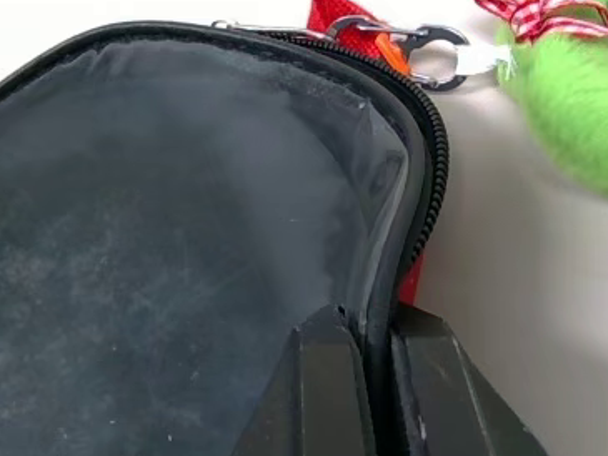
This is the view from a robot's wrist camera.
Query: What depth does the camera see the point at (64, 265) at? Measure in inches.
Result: 5.2 in
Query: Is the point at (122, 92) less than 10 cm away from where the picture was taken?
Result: No
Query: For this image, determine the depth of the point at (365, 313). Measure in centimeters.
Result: 8.4 cm
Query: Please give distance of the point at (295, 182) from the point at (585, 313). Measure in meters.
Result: 0.059 m
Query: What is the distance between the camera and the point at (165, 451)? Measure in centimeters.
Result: 10.1 cm
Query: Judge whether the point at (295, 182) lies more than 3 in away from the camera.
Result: Yes
